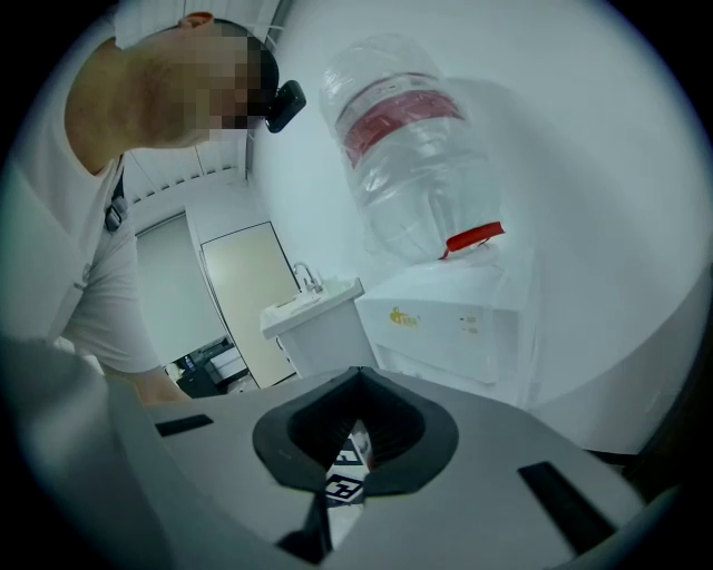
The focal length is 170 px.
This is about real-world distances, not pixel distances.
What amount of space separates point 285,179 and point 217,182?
5.804 feet

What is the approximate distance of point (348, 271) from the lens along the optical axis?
34.96 inches

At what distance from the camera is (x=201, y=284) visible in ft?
5.841

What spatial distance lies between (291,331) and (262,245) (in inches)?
59.51

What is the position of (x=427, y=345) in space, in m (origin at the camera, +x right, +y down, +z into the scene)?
(0.092, 0.083, 0.208)

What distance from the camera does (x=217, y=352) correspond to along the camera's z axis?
5.955 ft

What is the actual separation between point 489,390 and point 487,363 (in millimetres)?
52

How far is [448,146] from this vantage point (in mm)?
162

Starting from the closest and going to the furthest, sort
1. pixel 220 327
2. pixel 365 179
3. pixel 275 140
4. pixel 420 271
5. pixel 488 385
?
pixel 488 385 → pixel 365 179 → pixel 420 271 → pixel 275 140 → pixel 220 327

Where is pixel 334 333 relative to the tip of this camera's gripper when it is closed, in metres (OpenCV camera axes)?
(-0.104, 0.182, 0.661)

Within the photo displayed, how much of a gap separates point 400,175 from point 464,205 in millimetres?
91

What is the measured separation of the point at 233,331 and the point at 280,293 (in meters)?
0.623

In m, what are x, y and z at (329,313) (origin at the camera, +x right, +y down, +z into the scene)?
(-0.133, 0.136, 0.749)

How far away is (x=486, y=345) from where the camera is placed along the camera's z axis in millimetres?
138

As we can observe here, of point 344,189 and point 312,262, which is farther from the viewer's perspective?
point 312,262

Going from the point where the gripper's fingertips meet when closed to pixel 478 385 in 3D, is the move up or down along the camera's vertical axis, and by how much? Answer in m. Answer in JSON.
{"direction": "down", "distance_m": 0.077}

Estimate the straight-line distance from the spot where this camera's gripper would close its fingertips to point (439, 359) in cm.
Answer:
15.1

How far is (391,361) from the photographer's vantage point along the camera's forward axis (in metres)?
0.343

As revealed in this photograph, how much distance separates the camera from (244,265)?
5.325 feet

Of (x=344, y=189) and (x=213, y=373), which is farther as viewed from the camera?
(x=213, y=373)

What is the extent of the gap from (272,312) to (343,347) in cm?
72.5

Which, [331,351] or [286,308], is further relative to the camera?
[286,308]

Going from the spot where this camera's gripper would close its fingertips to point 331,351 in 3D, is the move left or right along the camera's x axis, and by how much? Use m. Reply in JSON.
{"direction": "left", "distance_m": 0.122}

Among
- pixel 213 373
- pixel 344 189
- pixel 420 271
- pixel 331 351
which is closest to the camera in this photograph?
pixel 420 271

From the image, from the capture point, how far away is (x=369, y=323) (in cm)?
32.5

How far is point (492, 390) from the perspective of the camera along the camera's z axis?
147mm

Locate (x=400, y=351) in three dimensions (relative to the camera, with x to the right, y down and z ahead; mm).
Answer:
(71, 114, 268)
